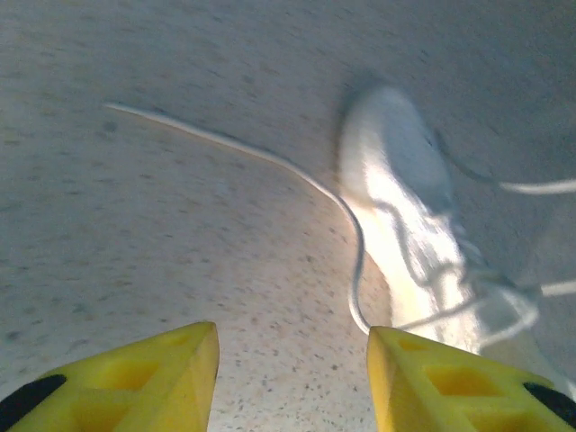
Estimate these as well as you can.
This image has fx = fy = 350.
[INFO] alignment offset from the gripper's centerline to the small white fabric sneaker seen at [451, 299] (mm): 95 to the right, then 66 down
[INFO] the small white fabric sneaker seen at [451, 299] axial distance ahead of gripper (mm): 97
